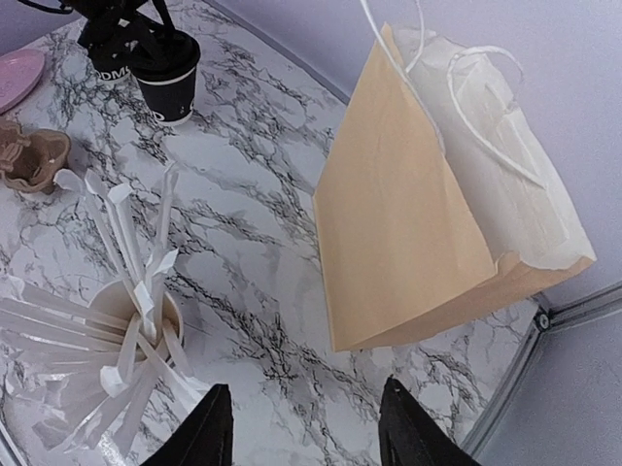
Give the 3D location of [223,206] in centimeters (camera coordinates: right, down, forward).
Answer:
(-10.4, -3.2, 42.7)

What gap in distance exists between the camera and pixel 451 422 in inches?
14.10

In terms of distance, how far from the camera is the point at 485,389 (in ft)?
1.27

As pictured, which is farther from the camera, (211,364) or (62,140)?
(62,140)

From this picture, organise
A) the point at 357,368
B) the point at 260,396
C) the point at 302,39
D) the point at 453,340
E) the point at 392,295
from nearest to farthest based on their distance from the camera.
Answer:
the point at 392,295 → the point at 260,396 → the point at 357,368 → the point at 453,340 → the point at 302,39

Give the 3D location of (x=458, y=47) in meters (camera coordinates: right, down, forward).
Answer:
(0.139, -0.165, 0.248)

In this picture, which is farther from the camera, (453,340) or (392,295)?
(453,340)

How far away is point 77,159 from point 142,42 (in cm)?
23.4

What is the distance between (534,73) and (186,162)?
0.49 metres

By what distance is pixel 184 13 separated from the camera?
62.0 centimetres

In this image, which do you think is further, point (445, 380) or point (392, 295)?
point (445, 380)

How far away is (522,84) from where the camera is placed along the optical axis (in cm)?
35.2

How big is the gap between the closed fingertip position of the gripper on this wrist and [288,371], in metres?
0.28

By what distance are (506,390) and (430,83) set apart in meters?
0.44

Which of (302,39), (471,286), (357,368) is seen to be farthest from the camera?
(302,39)

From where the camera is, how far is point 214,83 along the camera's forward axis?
525mm

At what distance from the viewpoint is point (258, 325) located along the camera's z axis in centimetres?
37.0

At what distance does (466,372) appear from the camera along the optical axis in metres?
0.39

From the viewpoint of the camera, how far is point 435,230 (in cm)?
17.6

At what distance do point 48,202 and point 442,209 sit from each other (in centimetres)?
47.6

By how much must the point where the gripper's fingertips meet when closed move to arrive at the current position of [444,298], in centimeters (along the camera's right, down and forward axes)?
(7.6, -1.5, 7.6)

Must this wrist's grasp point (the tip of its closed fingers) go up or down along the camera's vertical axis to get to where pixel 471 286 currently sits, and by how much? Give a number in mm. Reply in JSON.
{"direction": "up", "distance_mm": 24}

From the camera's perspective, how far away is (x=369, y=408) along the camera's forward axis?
35.1cm

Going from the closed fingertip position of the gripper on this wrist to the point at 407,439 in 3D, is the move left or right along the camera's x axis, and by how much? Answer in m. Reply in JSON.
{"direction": "right", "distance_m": 0.024}

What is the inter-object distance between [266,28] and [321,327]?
2.007 ft

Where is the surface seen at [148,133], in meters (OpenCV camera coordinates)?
(-0.233, -0.147, 0.454)

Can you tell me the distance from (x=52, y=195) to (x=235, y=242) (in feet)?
0.91
